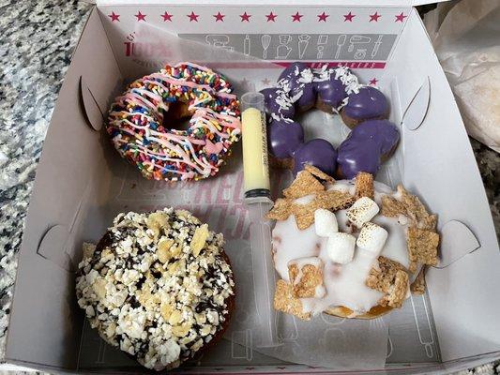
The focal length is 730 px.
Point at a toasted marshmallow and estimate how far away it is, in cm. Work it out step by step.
Pixel: (362, 211)
Opposite edges: (349, 220), (374, 202)
Size in pixels = sqrt((374 - 349)**2 + (220 - 202)**2) = 31 px
Actual size ~ 1.9 cm
Distance = focal length * actual size / size in pixels = 730 * 1.9 / 31 = 44.7 cm
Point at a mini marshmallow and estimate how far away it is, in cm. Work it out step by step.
Pixel: (340, 247)
Opposite edges: (340, 263), (341, 232)
Size in pixels = sqrt((341 - 340)**2 + (263 - 232)**2) = 31 px
Actual size ~ 1.8 cm
Distance = focal length * actual size / size in pixels = 730 * 1.8 / 31 = 42.4 cm
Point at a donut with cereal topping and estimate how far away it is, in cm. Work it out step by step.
Pixel: (157, 287)
Opposite edges: (106, 232), (211, 345)
Size in pixels = sqrt((211 - 106)**2 + (345 - 232)**2) = 154 px
Actual size ~ 8.9 cm
Distance = focal length * actual size / size in pixels = 730 * 8.9 / 154 = 42.2 cm
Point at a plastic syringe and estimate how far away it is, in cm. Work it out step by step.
Pixel: (258, 215)
Opposite edges: (250, 93), (267, 346)
Size in pixels = sqrt((267 - 250)**2 + (346 - 93)**2) = 254 px
Actual size ~ 16.8 cm
Distance = focal length * actual size / size in pixels = 730 * 16.8 / 254 = 48.3 cm
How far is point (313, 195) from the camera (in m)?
0.451
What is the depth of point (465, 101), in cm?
44.6
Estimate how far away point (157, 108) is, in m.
0.497
